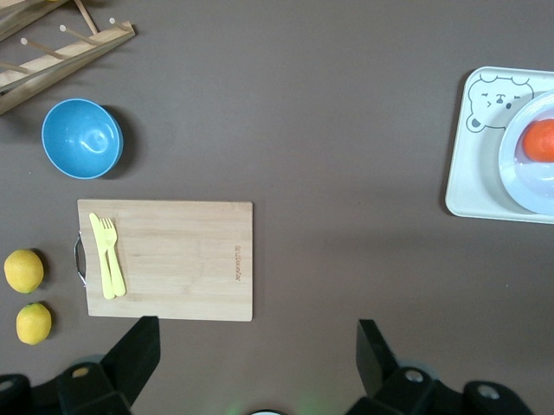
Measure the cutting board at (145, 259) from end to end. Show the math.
Real size ≈ 32.5 cm
Endpoints: (86, 259), (252, 261)
Apparent size = √((252 − 86)² + (261 − 259)²) = 166 px
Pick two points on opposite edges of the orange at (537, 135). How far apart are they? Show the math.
Real size ≈ 6.9 cm
Endpoints: (537, 121), (537, 161)
Apparent size = 161 − 121 = 40 px
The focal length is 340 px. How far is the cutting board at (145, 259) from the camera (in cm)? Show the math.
Depth = focal length × real size ÷ apparent size = 340 × 32.5 ÷ 166 = 66.6 cm
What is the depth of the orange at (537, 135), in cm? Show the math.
Depth = focal length × real size ÷ apparent size = 340 × 6.9 ÷ 40 = 58.6 cm
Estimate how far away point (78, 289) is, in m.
0.672
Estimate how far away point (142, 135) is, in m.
0.615
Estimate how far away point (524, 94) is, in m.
0.593
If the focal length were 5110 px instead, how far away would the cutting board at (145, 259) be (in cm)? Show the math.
Depth = focal length × real size ÷ apparent size = 5110 × 32.5 ÷ 166 = 1000.5 cm
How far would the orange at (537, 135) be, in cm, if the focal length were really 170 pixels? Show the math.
Depth = focal length × real size ÷ apparent size = 170 × 6.9 ÷ 40 = 29.3 cm
